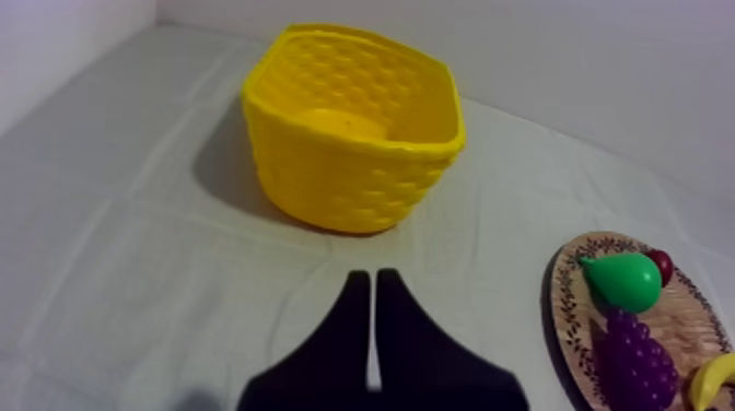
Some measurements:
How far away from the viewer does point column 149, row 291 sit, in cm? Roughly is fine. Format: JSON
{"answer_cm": 29}
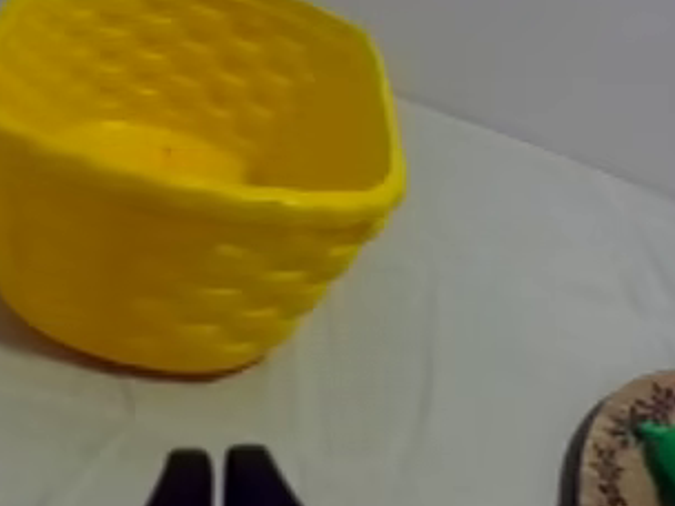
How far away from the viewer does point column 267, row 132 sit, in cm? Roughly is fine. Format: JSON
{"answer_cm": 53}
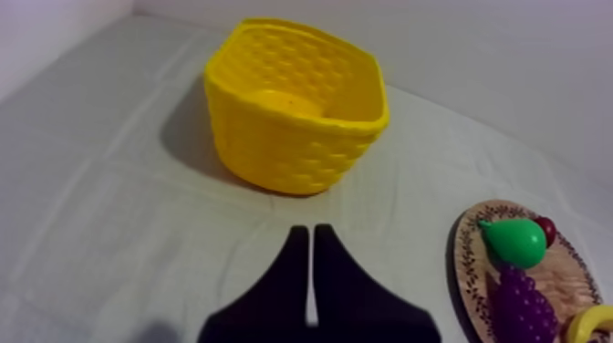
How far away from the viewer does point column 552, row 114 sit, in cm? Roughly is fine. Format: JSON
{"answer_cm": 69}
